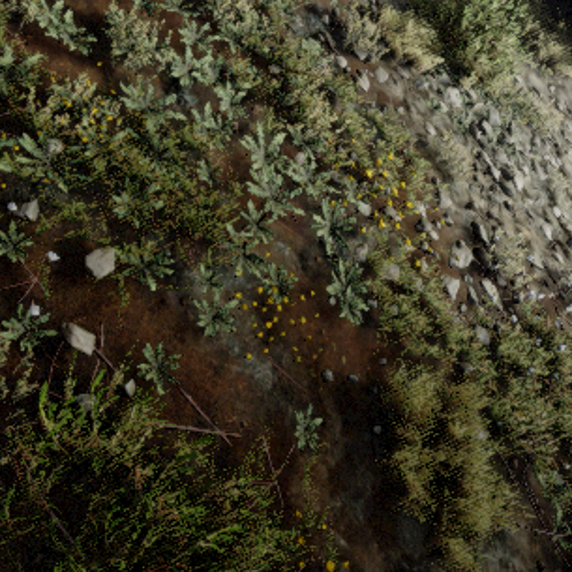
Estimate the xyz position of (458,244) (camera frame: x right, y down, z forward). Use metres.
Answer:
(1.30, -0.33, 4.45)

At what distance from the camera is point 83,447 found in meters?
2.29

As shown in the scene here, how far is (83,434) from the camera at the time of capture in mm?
2513

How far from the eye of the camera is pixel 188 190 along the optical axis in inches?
130

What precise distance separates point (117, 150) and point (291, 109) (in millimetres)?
1444

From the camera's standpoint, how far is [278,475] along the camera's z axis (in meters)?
2.91

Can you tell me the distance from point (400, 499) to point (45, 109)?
261 centimetres

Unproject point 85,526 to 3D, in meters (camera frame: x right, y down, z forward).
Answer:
(-0.72, 0.86, 2.30)

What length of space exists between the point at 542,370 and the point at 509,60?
11.1 feet

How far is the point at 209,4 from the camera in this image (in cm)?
398

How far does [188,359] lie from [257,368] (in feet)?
1.24

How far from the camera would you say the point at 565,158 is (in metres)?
6.27

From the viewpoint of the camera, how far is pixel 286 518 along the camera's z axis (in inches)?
112

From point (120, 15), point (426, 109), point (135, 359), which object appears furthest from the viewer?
point (426, 109)

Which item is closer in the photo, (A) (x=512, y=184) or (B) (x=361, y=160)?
(B) (x=361, y=160)

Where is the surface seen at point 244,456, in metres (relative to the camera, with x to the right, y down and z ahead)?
(-0.18, 0.77, 2.86)

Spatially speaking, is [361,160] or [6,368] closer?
[6,368]

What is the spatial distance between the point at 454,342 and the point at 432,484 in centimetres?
99

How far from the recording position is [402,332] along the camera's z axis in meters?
3.72

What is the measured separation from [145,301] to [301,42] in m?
2.50

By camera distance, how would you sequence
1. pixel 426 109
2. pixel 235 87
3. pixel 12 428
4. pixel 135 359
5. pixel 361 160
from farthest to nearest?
1. pixel 426 109
2. pixel 361 160
3. pixel 235 87
4. pixel 135 359
5. pixel 12 428

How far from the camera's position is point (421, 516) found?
305 cm

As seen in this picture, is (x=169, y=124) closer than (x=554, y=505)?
Yes
